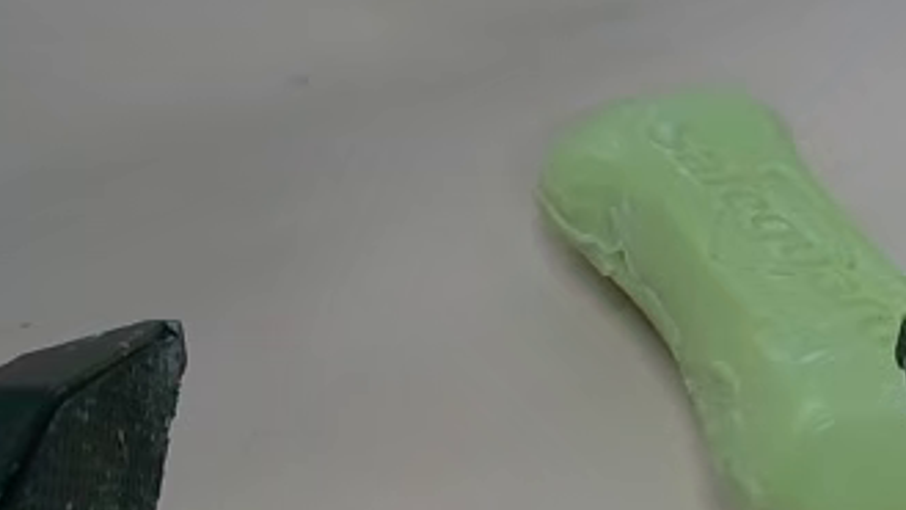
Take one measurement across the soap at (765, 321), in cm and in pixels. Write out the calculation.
Real size ≈ 3.7 cm
Edges: (680, 379), (877, 248)
Apparent size = √((877 − 680)² + (379 − 248)²) = 237 px
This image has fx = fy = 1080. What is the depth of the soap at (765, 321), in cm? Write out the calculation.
Depth = focal length × real size ÷ apparent size = 1080 × 3.7 ÷ 237 = 16.9 cm
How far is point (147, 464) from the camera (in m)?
0.09
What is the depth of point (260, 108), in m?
0.22
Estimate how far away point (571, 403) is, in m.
0.17
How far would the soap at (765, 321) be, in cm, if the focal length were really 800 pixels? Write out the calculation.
Depth = focal length × real size ÷ apparent size = 800 × 3.7 ÷ 237 = 12.5 cm
